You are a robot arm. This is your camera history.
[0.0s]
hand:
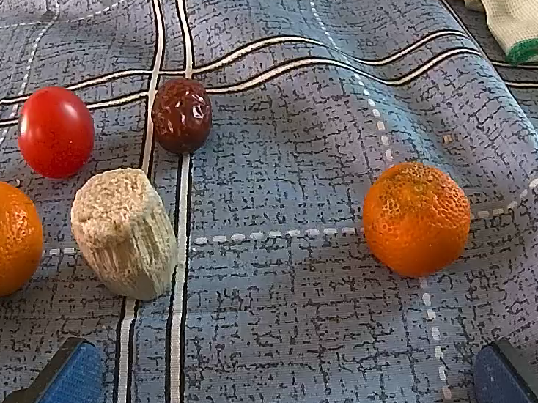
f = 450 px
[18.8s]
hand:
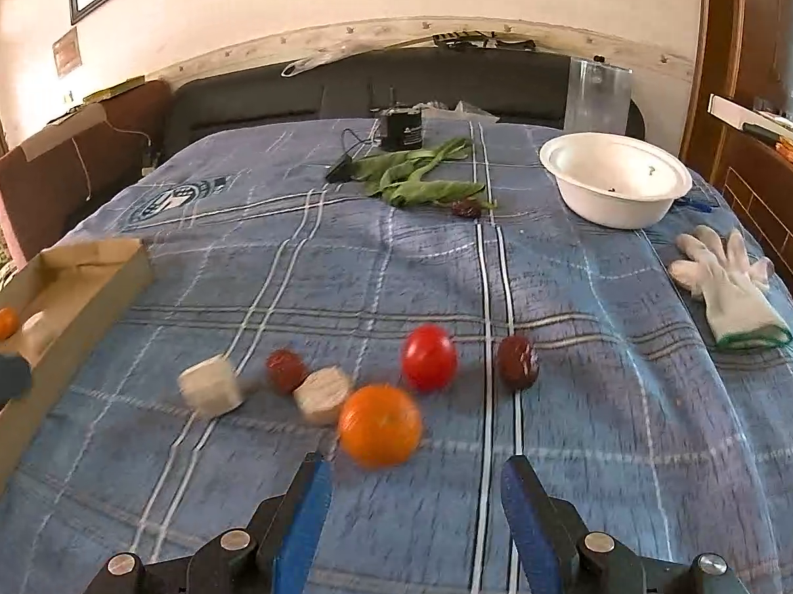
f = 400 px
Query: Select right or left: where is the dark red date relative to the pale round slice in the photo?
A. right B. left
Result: A. right
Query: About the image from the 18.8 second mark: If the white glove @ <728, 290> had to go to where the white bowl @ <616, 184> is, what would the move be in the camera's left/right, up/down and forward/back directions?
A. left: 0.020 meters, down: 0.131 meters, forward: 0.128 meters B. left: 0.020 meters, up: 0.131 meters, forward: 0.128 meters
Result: B. left: 0.020 meters, up: 0.131 meters, forward: 0.128 meters
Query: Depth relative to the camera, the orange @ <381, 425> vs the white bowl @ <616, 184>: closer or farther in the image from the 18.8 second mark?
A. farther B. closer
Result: B. closer
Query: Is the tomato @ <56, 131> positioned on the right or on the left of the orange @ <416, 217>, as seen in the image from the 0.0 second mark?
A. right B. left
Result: B. left
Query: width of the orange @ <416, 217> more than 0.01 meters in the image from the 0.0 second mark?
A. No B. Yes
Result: B. Yes
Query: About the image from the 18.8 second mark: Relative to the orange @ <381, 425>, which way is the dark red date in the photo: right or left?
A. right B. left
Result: A. right
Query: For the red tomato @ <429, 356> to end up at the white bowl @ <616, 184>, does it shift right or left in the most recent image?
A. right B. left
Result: A. right
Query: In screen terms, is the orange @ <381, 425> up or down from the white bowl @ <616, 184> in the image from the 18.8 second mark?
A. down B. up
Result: A. down
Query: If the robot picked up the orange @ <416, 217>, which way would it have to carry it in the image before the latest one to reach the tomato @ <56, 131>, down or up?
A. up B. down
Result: A. up
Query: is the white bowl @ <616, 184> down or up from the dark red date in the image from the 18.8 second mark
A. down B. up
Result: B. up
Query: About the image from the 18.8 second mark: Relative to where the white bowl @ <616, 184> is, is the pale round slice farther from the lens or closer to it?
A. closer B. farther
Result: A. closer
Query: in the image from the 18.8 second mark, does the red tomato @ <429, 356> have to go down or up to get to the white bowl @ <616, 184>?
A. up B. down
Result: A. up
